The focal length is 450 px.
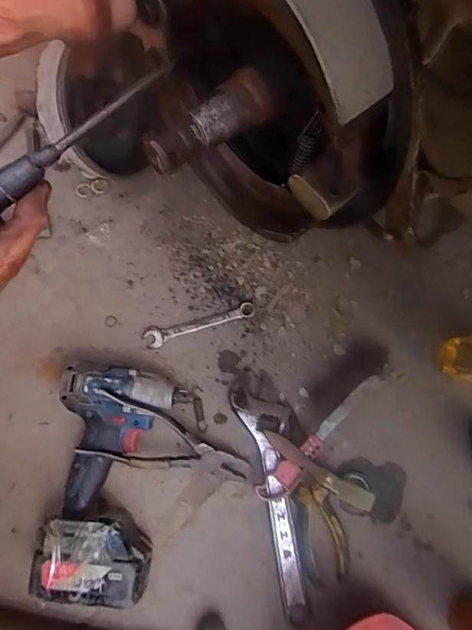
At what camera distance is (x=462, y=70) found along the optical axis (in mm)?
385

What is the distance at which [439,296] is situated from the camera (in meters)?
0.586

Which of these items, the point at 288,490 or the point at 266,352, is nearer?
the point at 288,490

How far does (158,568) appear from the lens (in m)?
0.515

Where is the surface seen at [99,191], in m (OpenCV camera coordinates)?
(-0.190, -0.171, 0.623)

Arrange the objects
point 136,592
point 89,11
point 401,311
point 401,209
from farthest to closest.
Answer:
point 401,311, point 136,592, point 401,209, point 89,11

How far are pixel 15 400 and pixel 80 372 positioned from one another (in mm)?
113

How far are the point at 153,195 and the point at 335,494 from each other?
0.451 metres

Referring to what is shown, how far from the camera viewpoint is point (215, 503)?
1.755 ft

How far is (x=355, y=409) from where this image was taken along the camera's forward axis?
21.44 inches

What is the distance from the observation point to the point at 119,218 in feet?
2.018

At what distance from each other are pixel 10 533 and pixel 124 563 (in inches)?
6.61

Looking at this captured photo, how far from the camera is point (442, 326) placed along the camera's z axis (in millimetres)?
576

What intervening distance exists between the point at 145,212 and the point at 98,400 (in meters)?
0.263

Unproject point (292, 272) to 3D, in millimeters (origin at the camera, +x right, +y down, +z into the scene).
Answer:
(75, -56, 595)

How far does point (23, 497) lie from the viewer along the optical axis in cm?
53.3

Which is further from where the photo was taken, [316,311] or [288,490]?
[316,311]

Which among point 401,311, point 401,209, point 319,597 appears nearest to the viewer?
point 401,209

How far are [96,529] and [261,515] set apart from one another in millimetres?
186

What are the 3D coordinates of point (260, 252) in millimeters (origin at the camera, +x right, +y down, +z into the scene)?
(33, -84, 601)

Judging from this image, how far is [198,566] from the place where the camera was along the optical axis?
1.690 ft

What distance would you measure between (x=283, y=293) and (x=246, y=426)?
176 millimetres
